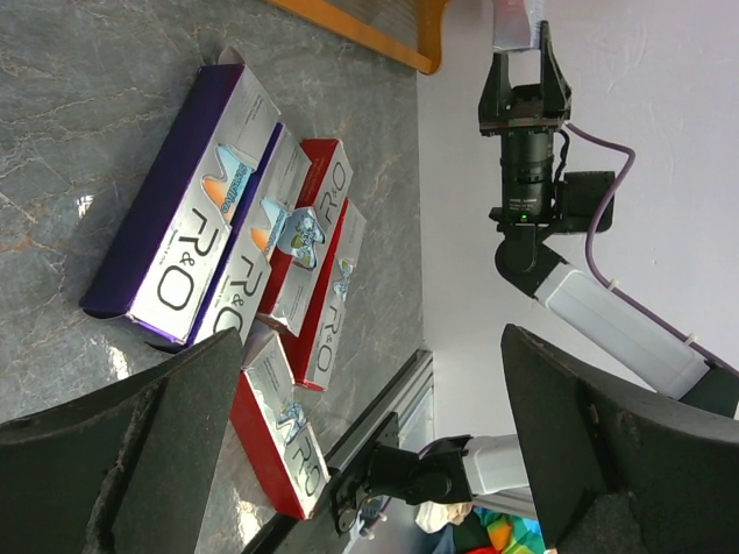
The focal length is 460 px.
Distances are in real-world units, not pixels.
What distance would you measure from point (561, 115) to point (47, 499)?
0.493m

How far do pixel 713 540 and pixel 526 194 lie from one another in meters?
0.480

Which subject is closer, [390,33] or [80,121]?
[80,121]

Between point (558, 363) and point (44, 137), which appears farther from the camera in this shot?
point (44, 137)

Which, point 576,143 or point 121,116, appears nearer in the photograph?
point 121,116

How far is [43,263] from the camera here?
0.783ft

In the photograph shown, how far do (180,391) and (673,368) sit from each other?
0.507 metres

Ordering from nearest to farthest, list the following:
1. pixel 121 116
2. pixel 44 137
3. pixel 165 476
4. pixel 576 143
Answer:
pixel 165 476 → pixel 44 137 → pixel 121 116 → pixel 576 143

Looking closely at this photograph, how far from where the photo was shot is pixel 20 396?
0.232 metres

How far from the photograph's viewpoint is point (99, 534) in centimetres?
7.5

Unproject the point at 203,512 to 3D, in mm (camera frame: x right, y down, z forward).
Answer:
(-43, 61, 117)

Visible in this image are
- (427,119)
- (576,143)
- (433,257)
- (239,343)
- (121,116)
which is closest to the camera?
(239,343)

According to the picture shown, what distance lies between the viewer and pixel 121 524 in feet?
0.261

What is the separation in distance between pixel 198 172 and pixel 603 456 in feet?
0.866

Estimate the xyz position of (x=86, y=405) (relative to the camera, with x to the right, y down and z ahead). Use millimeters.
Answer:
(-53, 24, 85)

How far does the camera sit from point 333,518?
0.543 m

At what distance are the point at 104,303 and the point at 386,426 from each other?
0.493 meters

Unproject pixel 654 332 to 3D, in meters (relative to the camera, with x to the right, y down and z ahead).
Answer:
(0.300, 0.058, 0.471)

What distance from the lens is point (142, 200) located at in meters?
0.281

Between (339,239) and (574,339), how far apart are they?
20.34 inches

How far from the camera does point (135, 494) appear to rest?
0.084 m

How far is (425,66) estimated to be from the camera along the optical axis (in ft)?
2.289

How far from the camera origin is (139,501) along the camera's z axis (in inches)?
3.36
